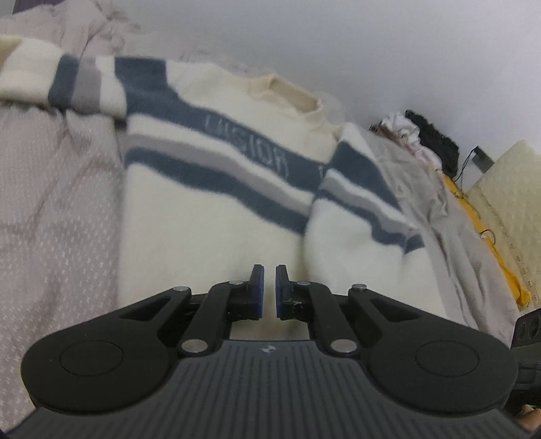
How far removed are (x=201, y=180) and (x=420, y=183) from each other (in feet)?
2.199

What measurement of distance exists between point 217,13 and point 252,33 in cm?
19.6

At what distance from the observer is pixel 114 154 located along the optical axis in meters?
0.187

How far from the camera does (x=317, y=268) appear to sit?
0.222m

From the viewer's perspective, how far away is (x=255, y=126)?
1.232ft

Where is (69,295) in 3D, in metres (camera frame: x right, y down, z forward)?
(-0.121, 0.049, 0.110)

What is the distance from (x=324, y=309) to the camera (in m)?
0.082

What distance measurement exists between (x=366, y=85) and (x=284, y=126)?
3.033 ft

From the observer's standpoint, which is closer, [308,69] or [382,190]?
[382,190]

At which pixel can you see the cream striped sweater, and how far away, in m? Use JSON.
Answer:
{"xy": [210, 216], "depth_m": 0.194}

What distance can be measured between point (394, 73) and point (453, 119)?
497 mm

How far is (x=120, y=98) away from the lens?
0.231 metres

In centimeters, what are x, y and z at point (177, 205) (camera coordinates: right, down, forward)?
(-7.0, -0.7, 18.2)

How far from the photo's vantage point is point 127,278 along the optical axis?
129 millimetres

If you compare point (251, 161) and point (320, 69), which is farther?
point (320, 69)

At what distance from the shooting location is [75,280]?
4.59 inches

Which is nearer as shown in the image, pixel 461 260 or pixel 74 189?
pixel 74 189

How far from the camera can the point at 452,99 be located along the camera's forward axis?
103.5cm
